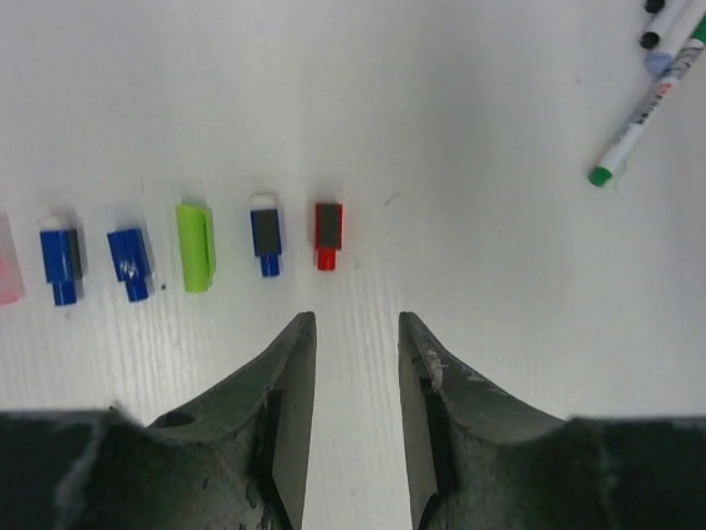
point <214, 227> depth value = 23.7 centimeters
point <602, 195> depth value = 27.3 centimeters
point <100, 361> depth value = 23.3 centimeters
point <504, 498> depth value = 5.1 centimeters
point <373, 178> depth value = 24.9 centimeters
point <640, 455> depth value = 3.2 centimeters
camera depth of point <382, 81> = 24.5 centimeters
